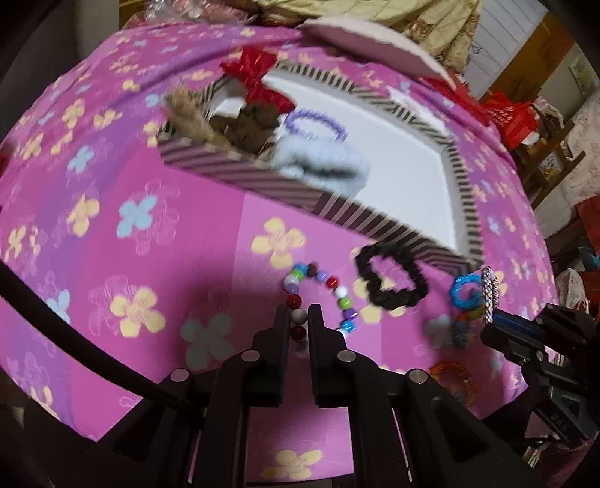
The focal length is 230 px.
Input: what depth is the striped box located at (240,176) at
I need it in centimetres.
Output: Approximately 17.0cm.
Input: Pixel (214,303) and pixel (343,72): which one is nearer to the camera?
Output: Pixel (214,303) is closest.
